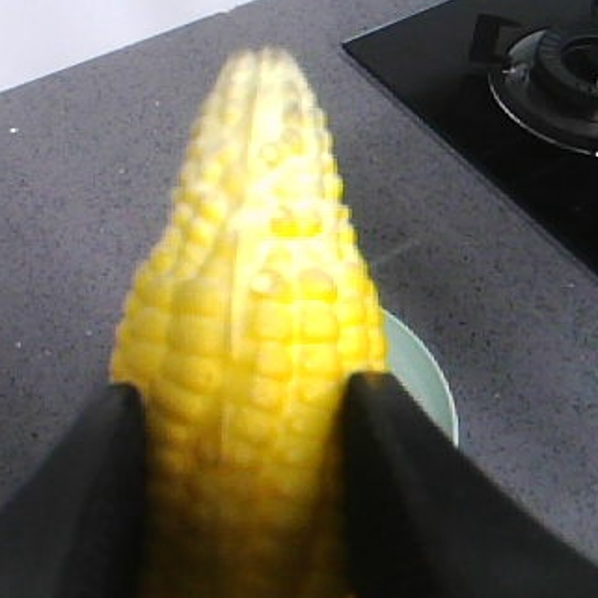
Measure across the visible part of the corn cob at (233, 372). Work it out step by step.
Physical size ≈ 3.1 cm
Edges: (112, 372), (351, 372)
Size in the image = 351 - 112 = 239 px
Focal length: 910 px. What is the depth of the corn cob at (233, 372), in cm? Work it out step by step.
Depth = focal length · physical size / size in the image = 910 · 3.1 / 239 = 11.8 cm
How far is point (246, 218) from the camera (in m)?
0.119
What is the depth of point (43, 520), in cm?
8.2
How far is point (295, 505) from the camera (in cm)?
11.0
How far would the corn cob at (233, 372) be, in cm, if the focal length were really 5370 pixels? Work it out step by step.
Depth = focal length · physical size / size in the image = 5370 · 3.1 / 239 = 69.7 cm
